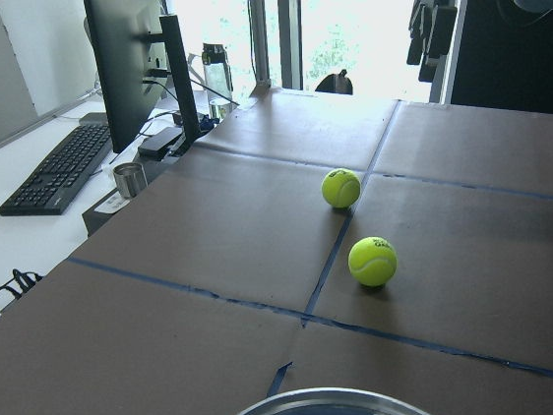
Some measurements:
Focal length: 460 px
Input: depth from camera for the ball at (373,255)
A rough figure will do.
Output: The ball at (373,255) sits about 0.61 m away.
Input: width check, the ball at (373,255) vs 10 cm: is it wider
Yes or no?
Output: No.
